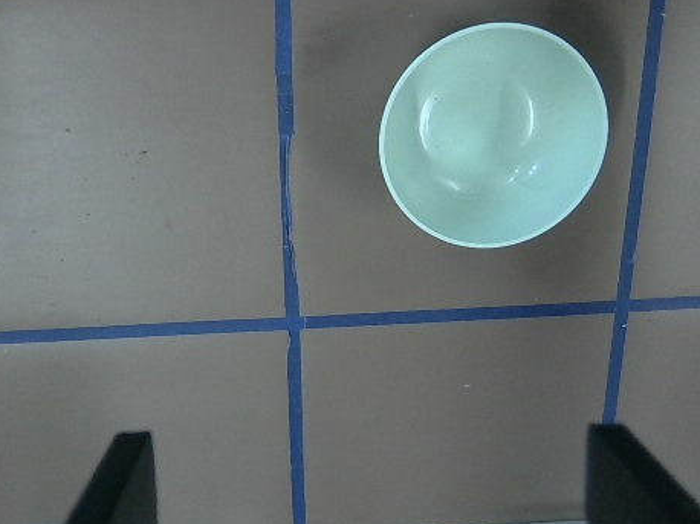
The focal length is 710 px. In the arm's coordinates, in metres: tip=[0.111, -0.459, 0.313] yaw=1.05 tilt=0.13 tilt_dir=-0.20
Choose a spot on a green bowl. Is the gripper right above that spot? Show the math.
Green bowl: at (495, 119)
Spot straight below the gripper: (310, 160)
Error right in the picture: about 0.122 m
Error up in the picture: about 0.025 m
Picture right, in the arm's axes = (cos(yaw), sin(yaw)) = (cos(1.05), sin(1.05)) = (0.498, 0.867)
Picture up, in the arm's axes = (-sin(yaw), cos(yaw)) = (-0.867, 0.498)
Move = error right * picture right + error up * picture up = 0.122 * (0.498, 0.867) + 0.025 * (-0.867, 0.498) = (0.039, 0.118) m
New position = tip + move = (0.111, -0.459) + (0.039, 0.118) = (0.150, -0.341) m
Length of the move = sqrt(0.039^2 + 0.118^2) = 0.124 m
Lined up (within 0.02 m)? 0.124 >= 0.02, so no
